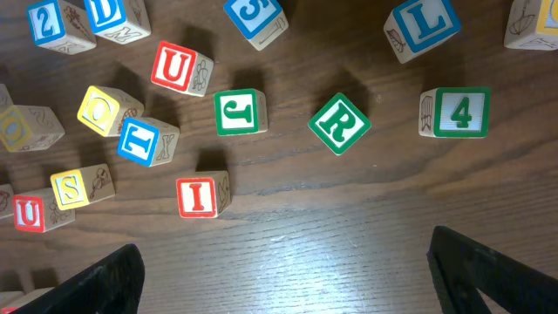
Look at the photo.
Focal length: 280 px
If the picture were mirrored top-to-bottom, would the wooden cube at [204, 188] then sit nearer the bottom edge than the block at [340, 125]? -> no
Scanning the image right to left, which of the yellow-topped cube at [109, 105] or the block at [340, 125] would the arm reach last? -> the yellow-topped cube
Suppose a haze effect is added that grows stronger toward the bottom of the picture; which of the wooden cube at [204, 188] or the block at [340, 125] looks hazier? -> the wooden cube
